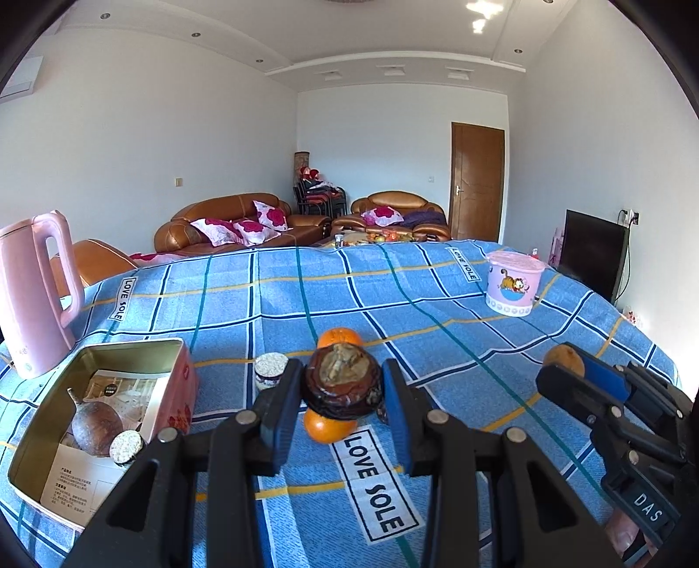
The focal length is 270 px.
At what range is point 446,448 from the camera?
6.3 cm

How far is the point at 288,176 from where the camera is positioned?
4001 mm

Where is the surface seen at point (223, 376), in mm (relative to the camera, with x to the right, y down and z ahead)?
(-119, 78, 242)

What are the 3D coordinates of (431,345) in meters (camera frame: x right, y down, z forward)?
(0.103, 0.053, 0.292)

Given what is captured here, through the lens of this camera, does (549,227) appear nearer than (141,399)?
No

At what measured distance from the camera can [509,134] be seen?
2989mm

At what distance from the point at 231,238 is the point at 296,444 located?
225.1cm

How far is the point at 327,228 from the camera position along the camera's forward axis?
3.508m

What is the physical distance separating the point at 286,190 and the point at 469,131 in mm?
3117

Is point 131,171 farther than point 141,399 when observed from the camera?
Yes

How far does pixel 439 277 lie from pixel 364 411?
1.290ft

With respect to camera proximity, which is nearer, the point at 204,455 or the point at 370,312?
the point at 204,455

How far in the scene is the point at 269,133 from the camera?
3.336 m

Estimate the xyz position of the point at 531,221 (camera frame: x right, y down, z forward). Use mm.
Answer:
(2525, -1028, 2792)

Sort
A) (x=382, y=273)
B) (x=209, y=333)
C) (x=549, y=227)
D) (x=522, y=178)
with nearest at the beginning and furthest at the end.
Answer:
1. (x=209, y=333)
2. (x=382, y=273)
3. (x=549, y=227)
4. (x=522, y=178)

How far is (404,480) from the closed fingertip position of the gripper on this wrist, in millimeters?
99

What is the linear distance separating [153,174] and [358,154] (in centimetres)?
308.6

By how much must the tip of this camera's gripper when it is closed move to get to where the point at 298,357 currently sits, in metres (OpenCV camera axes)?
(-0.045, 0.027, 0.145)

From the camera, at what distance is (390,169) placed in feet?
12.527

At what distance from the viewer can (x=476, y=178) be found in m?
3.514

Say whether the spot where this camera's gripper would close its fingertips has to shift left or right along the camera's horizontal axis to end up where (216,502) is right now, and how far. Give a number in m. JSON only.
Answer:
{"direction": "left", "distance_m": 0.029}

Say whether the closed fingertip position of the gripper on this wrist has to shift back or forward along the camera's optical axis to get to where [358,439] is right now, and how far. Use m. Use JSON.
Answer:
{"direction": "forward", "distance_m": 0.053}

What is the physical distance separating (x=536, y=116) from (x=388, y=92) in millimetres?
2346

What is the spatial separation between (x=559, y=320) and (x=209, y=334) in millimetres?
515

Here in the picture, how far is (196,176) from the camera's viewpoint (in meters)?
2.370

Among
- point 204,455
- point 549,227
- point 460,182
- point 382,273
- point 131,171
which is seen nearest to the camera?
point 204,455

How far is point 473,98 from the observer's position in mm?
2966
